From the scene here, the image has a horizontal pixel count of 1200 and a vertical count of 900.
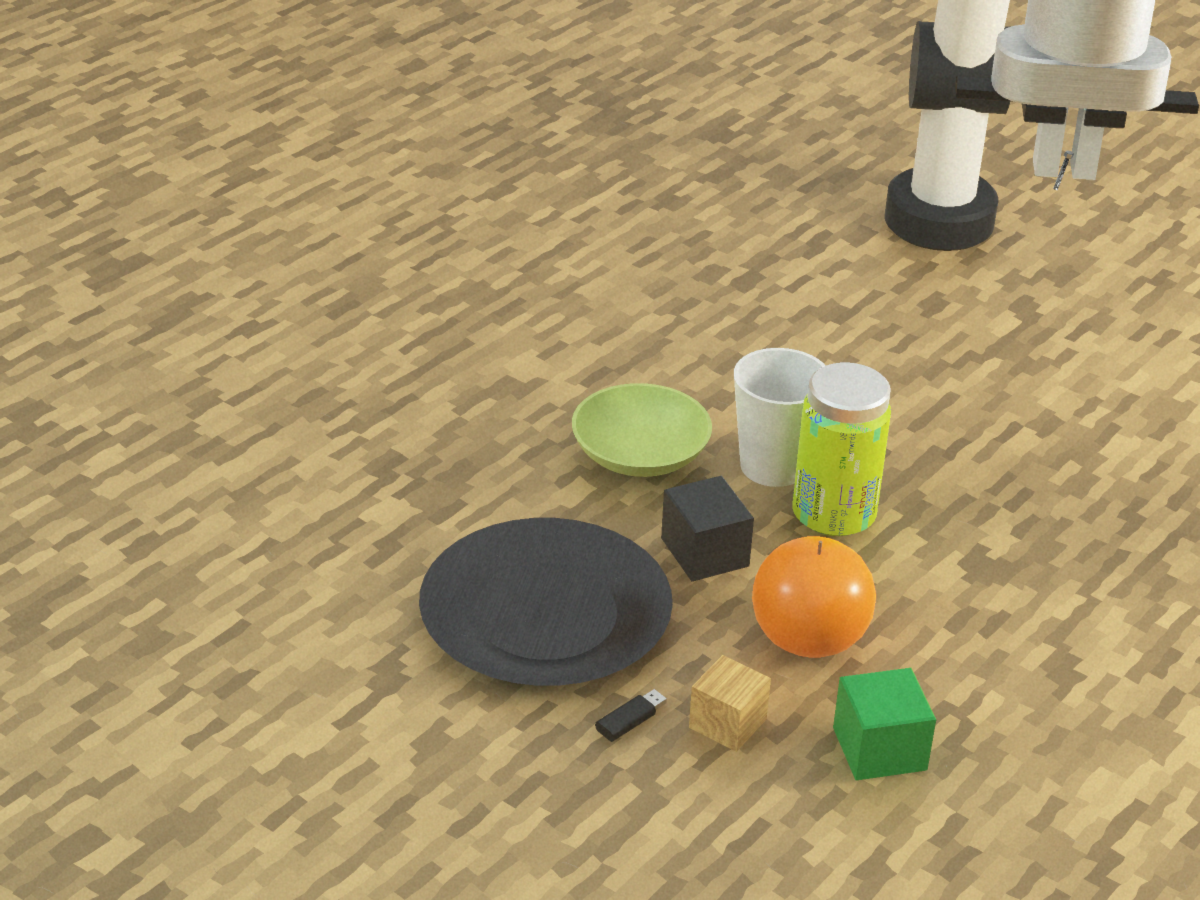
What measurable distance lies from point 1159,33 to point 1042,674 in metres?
1.018

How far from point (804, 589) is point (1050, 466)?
0.315 m

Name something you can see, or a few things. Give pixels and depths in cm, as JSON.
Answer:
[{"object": "plate", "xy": [545, 601], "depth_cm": 144.6}, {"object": "cup", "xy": [771, 412], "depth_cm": 151.0}]

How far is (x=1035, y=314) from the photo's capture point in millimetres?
1757

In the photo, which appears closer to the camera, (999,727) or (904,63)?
(999,727)

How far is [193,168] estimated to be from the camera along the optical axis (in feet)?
6.269

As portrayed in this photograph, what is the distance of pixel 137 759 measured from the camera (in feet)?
4.336

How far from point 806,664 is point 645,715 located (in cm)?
12.4

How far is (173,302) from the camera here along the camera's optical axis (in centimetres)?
173.5

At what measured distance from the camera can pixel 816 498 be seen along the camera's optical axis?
149.6cm

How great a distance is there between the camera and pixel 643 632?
1410 mm

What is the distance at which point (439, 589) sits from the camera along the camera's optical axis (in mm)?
1438

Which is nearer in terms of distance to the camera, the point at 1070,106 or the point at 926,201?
the point at 1070,106

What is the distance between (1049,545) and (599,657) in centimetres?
35.5

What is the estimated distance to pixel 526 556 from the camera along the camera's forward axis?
147.8 centimetres

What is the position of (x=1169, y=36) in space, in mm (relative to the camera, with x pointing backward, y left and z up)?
(-2184, -594, 431)

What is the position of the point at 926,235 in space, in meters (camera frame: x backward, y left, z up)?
(-1.824, -0.284, 0.187)

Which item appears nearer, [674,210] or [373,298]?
[373,298]
